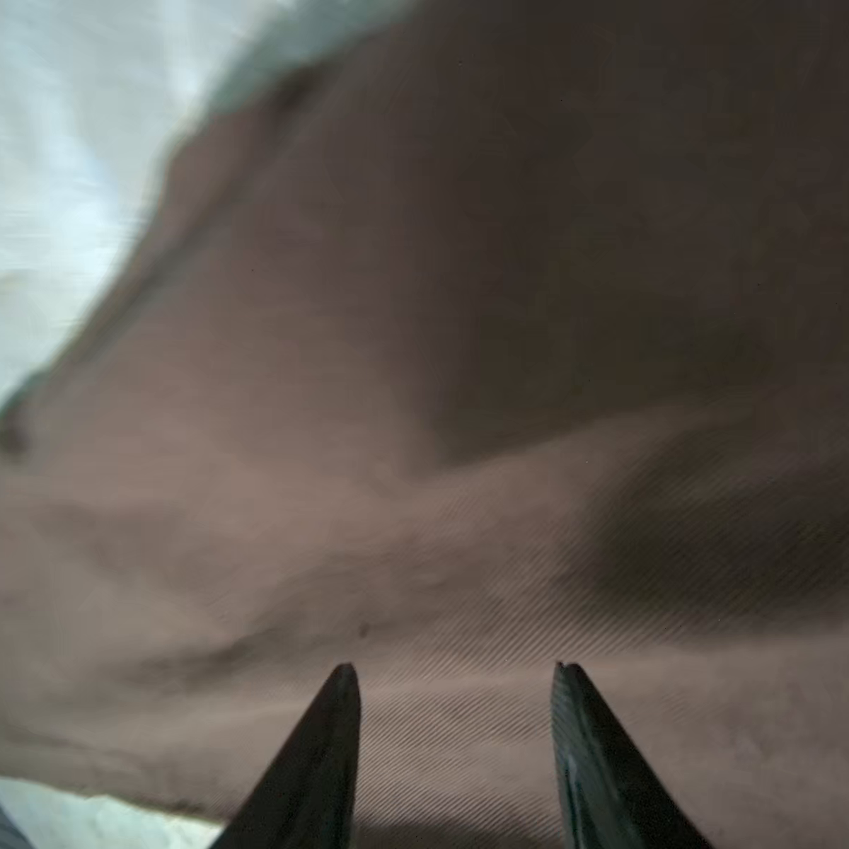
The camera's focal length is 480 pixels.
(1) What left-right and up-down translation of the end effector aligns it with the fabric at (x=593, y=340), leaving depth alone (cm)? Round it. Write numbers in words.
Solution: Right: three centimetres, up: six centimetres
(2) What's the depth to the fabric at (x=593, y=340) (cm)? Round it. Write numbers in words.
Solution: Ten centimetres
